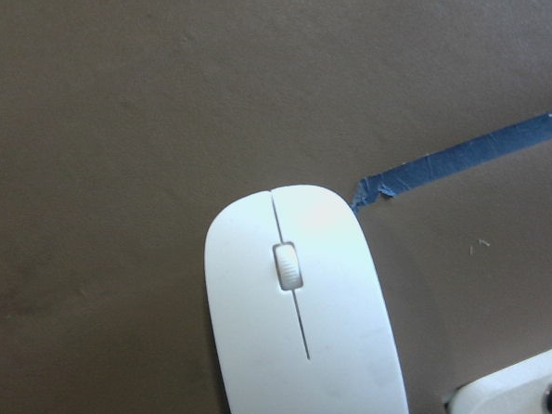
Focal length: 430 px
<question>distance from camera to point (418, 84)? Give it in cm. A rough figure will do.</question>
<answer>16 cm.</answer>
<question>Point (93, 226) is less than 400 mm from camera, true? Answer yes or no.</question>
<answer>Yes.</answer>
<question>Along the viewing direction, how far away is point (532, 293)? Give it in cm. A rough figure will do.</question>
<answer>16 cm.</answer>
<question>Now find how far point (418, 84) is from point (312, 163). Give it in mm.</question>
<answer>51 mm.</answer>
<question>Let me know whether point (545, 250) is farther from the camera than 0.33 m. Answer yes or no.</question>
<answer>No.</answer>
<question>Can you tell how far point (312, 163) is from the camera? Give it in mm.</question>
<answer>163 mm.</answer>
